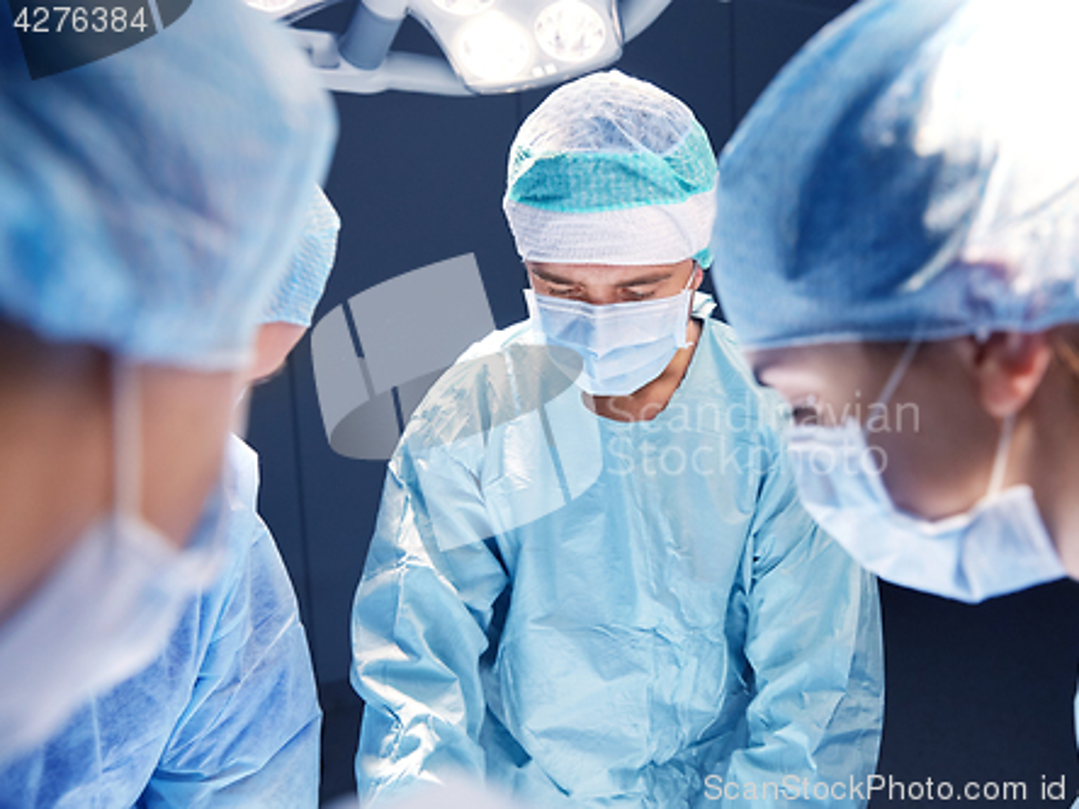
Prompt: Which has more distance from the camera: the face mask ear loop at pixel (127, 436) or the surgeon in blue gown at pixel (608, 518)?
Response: The surgeon in blue gown is farther.

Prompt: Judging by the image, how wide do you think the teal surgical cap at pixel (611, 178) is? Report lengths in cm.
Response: It's about 18.2 centimetres across.

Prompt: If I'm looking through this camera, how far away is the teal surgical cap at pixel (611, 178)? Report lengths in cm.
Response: 106.3 centimetres from the camera.

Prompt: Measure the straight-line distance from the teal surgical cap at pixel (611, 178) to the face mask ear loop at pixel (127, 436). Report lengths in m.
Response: My estimate is 0.547 metres.

